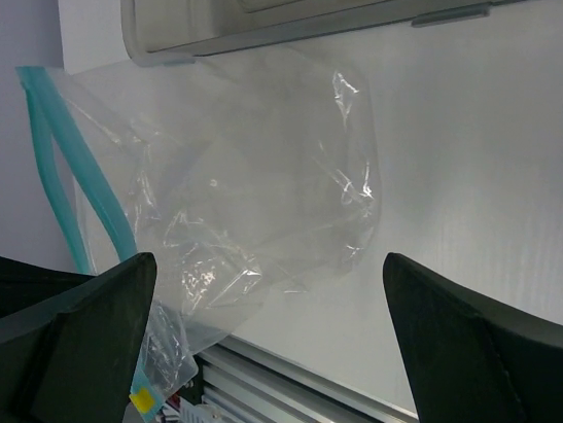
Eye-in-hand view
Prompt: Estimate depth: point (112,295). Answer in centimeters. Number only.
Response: 10.9

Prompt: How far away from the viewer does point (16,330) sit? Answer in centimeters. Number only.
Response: 7.6

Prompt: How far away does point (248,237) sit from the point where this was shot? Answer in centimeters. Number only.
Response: 42.8

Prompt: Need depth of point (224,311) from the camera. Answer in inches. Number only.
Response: 18.2

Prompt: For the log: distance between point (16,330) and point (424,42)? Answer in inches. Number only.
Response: 11.8

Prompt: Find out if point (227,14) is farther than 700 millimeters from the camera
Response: no

